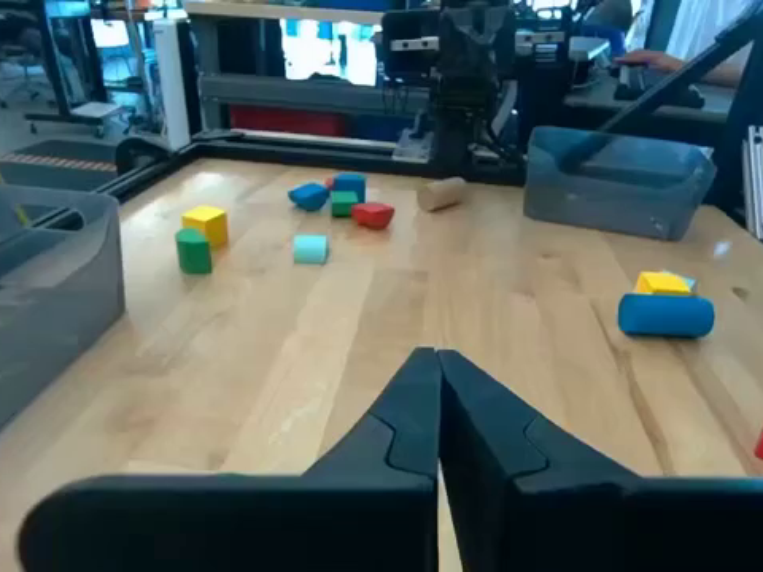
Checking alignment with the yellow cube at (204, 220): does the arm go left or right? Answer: left
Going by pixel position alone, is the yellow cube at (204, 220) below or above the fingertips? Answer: above
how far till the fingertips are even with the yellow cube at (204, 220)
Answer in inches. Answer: 13.6
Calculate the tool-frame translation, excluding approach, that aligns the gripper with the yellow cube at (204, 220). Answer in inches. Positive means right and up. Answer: -6.7, -1.5
